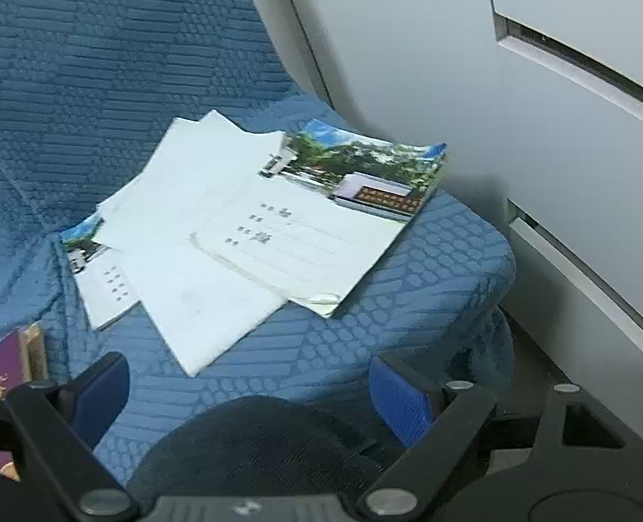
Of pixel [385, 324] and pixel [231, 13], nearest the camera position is pixel [385, 324].
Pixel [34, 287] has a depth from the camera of 20.1 inches.
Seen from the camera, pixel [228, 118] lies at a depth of 22.8 inches.
